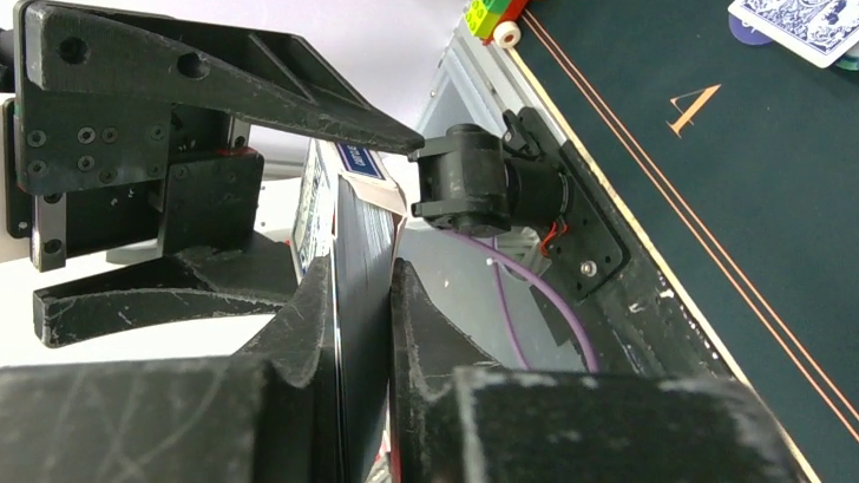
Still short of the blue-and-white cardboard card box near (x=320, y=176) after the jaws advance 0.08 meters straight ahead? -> No
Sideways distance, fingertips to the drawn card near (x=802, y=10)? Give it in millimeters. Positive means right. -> 253
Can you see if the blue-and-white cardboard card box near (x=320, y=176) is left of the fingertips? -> Yes
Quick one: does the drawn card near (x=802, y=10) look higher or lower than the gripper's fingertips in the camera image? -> Higher
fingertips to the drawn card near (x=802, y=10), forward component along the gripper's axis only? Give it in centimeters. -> 20.2
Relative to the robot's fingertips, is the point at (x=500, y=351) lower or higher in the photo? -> Lower
